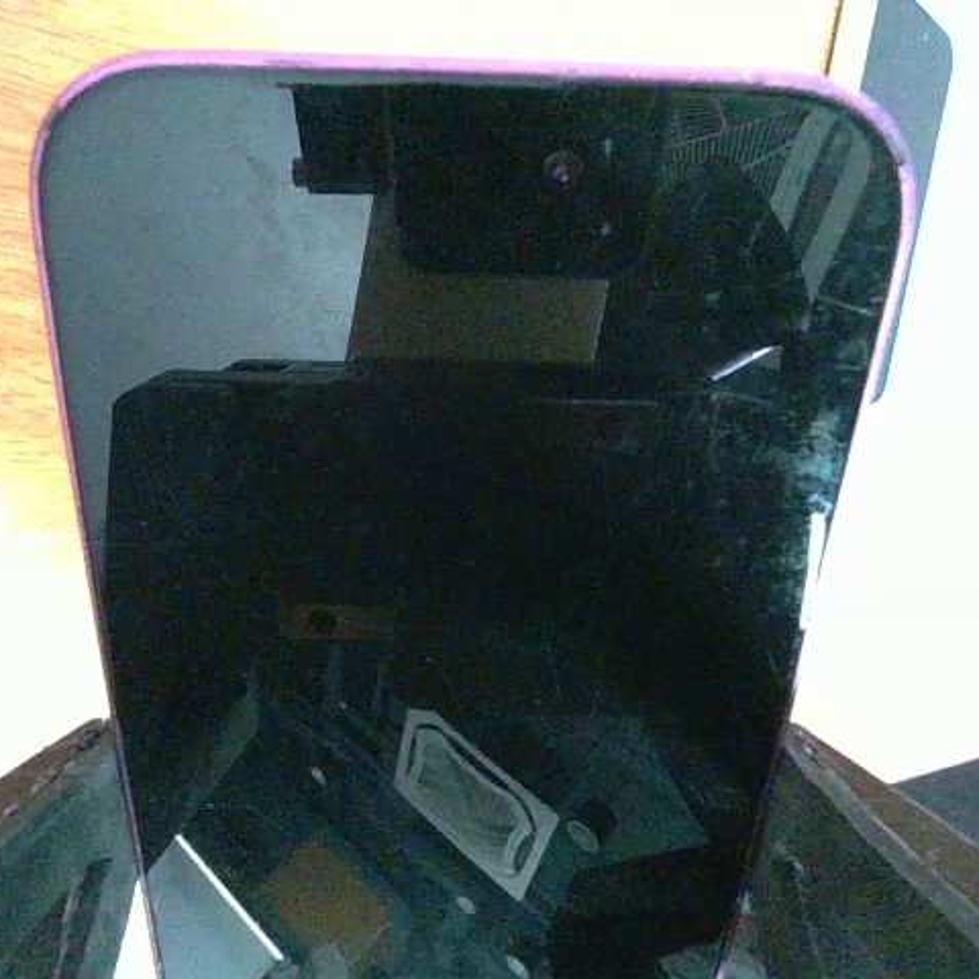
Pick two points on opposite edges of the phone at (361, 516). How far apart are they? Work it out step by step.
Actual span ≈ 6.9 cm
Edges: (84, 515), (829, 519)
Span in pixels = √((829 - 84)² + (519 - 515)²) = 745 px
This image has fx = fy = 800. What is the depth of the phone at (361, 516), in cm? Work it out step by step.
Distance = focal length × actual span / span in pixels = 800 × 6.9 / 745 = 7.4 cm
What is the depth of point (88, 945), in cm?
8.5
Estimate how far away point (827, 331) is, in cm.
6.8
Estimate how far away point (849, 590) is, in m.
0.376
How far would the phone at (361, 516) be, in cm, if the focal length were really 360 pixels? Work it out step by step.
Distance = focal length × actual span / span in pixels = 360 × 6.9 / 745 = 3.3 cm
